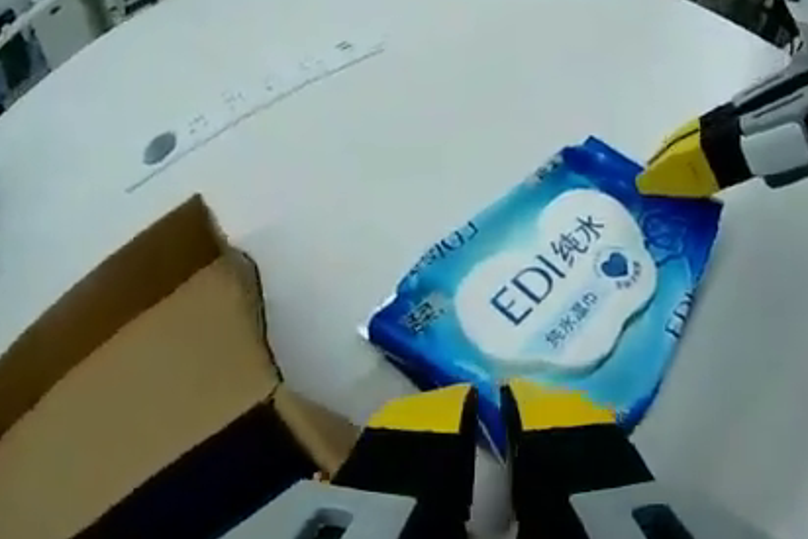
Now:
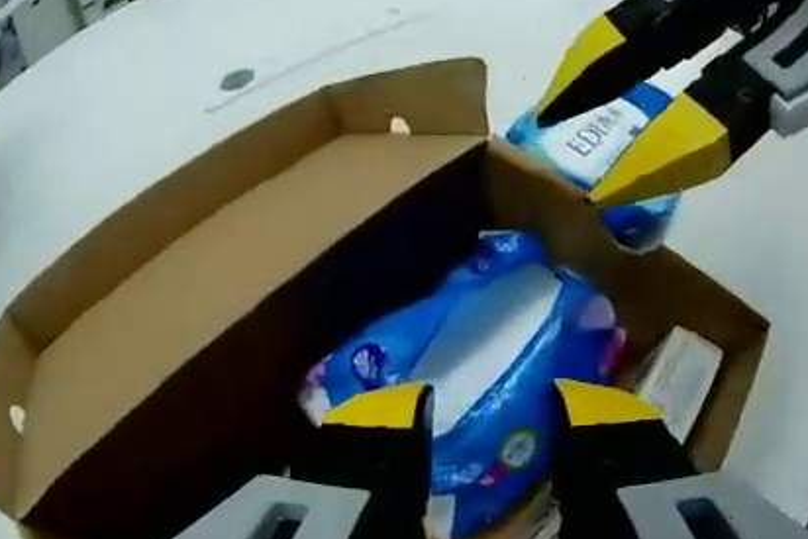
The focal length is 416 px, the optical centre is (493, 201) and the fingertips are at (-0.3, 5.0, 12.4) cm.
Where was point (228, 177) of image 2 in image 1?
[114, 304]
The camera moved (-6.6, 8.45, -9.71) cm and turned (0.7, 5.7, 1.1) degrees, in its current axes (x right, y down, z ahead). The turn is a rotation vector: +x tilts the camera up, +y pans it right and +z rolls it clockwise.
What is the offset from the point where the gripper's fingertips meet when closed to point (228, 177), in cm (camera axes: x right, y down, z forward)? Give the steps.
Match in image 1: (114, 304)
Lens distortion: too large to triangulate
Depth ~ 23.2 cm
Right of the camera ~ -17.3 cm
Down from the camera ~ -1.5 cm
Offset = (right, down, depth) - fingertips = (-17.3, -1.5, 23.2) - (-0.3, 5.0, 12.4) = (-17.0, -6.5, 10.8) cm
Is that point where the fingertips would close? no
